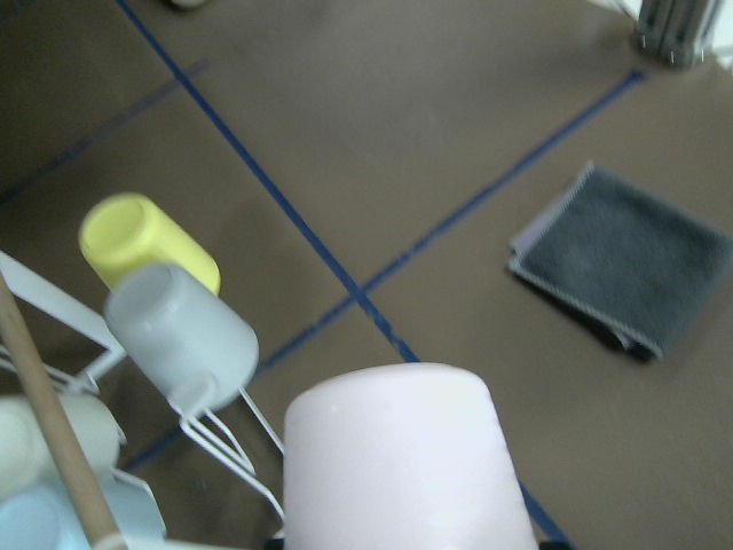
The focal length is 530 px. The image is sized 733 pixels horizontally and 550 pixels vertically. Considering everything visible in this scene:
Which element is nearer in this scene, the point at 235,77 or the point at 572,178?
the point at 572,178

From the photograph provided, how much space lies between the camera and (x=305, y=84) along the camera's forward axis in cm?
70.0

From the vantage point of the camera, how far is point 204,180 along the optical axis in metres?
0.65

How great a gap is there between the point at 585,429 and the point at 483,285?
0.483 feet

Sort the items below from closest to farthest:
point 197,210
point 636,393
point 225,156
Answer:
point 636,393 < point 197,210 < point 225,156

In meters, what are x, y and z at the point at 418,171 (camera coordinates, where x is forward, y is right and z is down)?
(0.575, 0.055, -0.111)

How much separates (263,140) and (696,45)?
1.570 feet

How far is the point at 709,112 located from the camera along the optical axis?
522 millimetres

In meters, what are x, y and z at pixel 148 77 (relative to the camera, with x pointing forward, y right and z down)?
(0.788, -0.327, -0.292)

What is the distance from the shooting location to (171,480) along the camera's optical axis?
1.456 ft

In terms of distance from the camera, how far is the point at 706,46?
52.9 cm

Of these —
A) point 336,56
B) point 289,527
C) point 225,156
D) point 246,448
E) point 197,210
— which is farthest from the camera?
point 336,56

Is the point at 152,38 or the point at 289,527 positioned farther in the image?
the point at 152,38

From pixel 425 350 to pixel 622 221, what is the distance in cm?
21.0

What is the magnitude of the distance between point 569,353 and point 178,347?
299mm

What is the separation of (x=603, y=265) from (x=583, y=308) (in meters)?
0.05

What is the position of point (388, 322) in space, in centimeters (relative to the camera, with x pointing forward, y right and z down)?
(48.3, 1.9, 4.5)

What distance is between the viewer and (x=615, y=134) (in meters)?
0.54

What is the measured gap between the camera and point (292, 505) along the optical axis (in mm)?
122

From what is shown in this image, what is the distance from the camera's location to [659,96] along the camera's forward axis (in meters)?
0.55

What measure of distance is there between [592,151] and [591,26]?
0.20 meters

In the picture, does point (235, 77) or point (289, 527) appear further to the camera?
point (235, 77)

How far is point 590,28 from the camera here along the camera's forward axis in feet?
2.06
